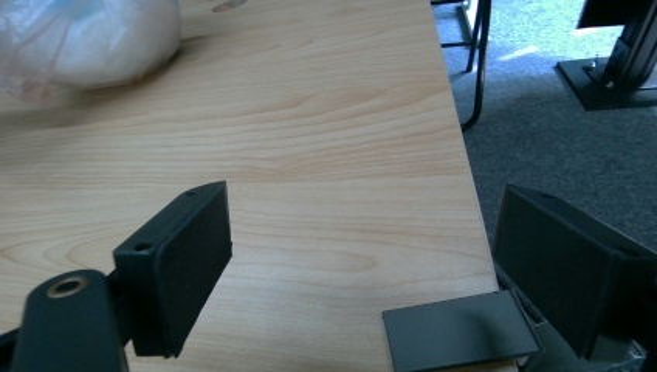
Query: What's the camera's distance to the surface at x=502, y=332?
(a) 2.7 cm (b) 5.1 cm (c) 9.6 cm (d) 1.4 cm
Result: c
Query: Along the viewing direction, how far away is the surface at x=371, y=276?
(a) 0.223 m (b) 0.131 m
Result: b
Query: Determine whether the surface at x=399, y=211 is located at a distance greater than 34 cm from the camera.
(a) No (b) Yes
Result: a
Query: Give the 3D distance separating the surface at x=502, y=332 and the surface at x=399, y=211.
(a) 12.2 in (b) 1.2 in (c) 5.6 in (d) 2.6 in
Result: d
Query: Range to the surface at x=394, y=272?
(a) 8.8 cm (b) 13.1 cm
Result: b
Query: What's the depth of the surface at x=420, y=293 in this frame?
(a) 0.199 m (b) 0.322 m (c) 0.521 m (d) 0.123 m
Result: d
